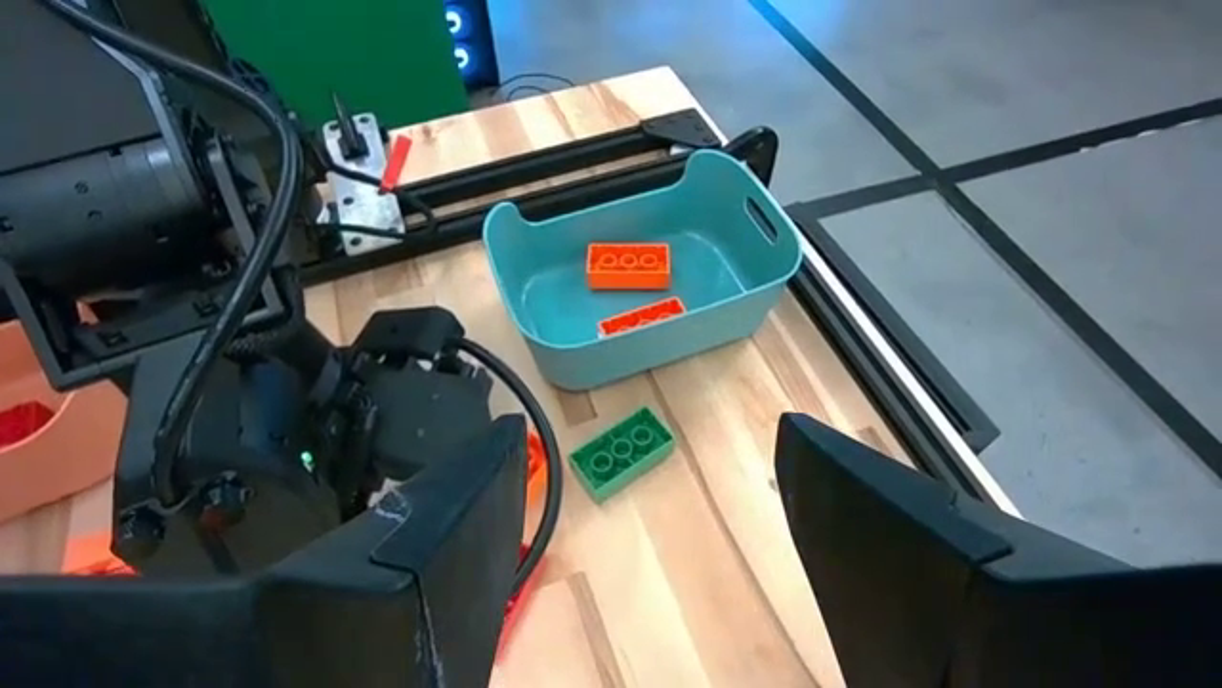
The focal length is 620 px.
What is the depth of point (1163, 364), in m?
1.436
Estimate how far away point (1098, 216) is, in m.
1.724
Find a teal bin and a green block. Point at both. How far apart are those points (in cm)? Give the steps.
Teal bin: pixel (545, 264), depth ~ 50.8 cm
Green block: pixel (625, 453), depth ~ 41.1 cm
Difference across the image ~ 15.0 cm
Depth difference = 50.8 - 41.1 = 9.7 cm
Total distance = sqrt(difference across the image**2 + depth difference**2) = sqrt(15.0**2 + 9.7**2) = 17.9 cm
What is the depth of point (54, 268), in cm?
19.2
